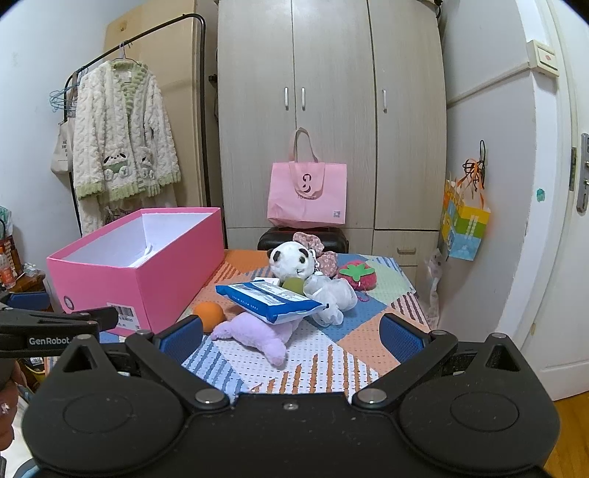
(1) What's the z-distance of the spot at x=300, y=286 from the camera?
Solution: Roughly 39.2 cm.
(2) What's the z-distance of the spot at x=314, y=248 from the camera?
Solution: Roughly 49.6 cm.
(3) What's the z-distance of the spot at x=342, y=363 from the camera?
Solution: Roughly 29.2 cm.
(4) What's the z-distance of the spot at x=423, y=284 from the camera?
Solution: Roughly 122.9 cm.
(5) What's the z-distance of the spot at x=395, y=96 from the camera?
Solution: Roughly 100.6 cm.
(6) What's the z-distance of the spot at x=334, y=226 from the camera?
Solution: Roughly 109.9 cm.
